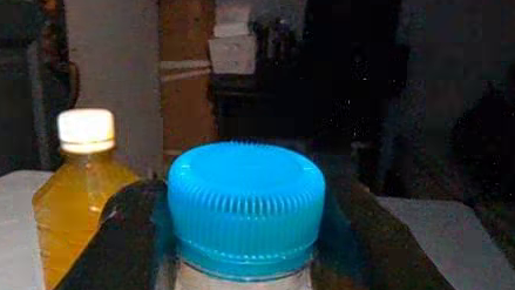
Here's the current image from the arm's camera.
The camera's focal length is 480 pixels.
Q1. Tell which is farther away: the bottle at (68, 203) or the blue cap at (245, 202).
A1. the bottle

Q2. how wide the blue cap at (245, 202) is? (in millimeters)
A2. 26mm

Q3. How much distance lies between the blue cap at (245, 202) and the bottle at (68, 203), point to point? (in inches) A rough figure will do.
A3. 7in

